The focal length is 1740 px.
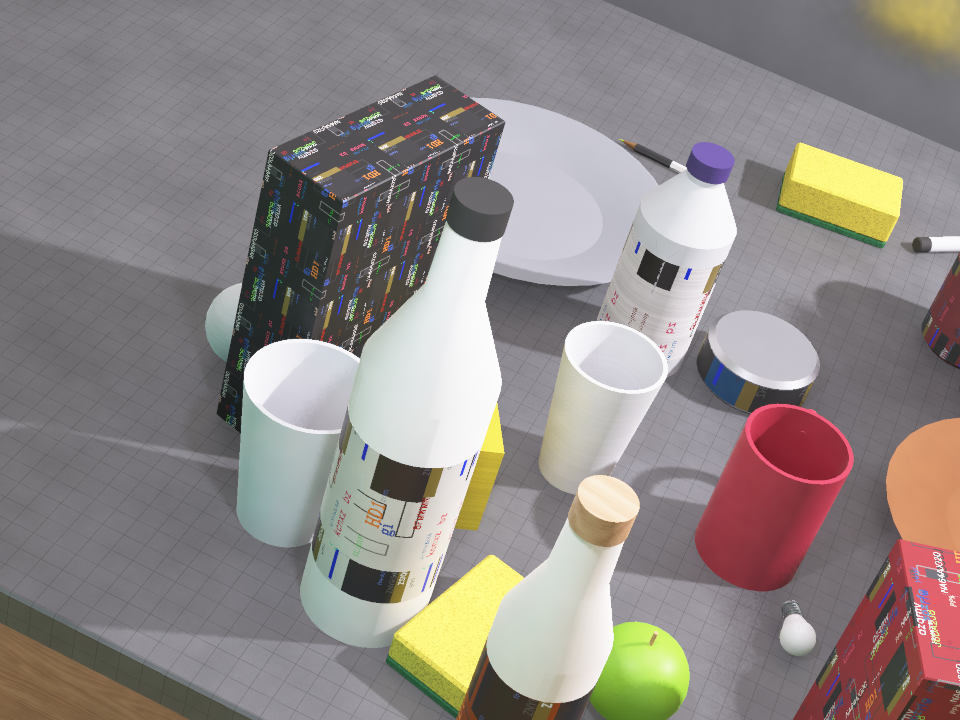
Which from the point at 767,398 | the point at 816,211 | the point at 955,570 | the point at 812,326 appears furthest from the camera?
the point at 816,211

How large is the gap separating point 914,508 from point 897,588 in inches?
12.14

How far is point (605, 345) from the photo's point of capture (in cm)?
113.4

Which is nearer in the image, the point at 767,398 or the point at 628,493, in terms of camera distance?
the point at 628,493

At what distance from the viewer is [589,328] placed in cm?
112.1

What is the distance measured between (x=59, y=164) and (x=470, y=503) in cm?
42.8

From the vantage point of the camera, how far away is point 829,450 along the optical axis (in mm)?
1111

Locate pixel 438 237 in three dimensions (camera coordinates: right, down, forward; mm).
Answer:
(-26, -77, 1092)

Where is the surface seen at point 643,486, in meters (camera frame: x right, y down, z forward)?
(0.110, 0.085, 1.171)

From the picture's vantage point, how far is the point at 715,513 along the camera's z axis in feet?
3.655

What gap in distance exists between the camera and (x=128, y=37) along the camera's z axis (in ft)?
4.678

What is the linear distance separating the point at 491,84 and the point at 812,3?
31.9 centimetres

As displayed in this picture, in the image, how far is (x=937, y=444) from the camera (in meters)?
1.261

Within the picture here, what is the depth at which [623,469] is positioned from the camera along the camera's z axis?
117.9 cm

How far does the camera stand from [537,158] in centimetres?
143.0

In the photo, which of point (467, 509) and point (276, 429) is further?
point (467, 509)

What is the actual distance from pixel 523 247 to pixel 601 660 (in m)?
0.530

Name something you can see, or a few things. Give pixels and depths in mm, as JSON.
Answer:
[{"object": "cup", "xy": [286, 451], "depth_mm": 988}, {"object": "sponge", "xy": [840, 195], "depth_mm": 1442}]
